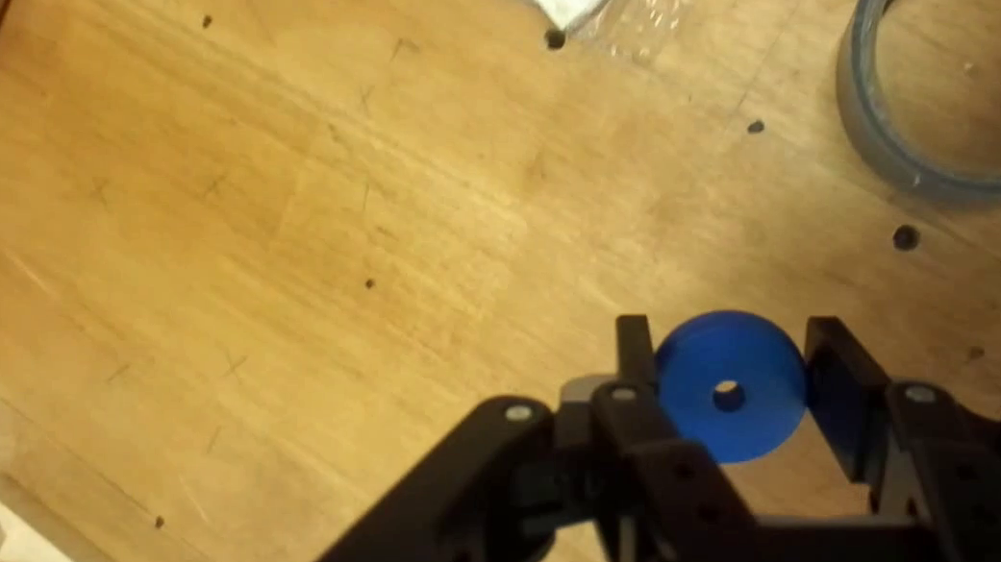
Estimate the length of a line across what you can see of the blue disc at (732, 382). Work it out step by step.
True span ≈ 3.6 cm
Edges: (690, 319), (776, 447)
Span in pixels = √((776 − 690)² + (447 − 319)²) = 154 px
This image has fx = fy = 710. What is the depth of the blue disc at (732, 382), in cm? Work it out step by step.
Depth = focal length × true span / span in pixels = 710 × 3.6 / 154 = 16.6 cm
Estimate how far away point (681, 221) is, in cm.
28.2
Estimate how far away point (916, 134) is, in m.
0.26
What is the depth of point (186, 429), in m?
0.34
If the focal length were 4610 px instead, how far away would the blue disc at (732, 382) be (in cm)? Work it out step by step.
Depth = focal length × true span / span in pixels = 4610 × 3.6 / 154 = 107.8 cm
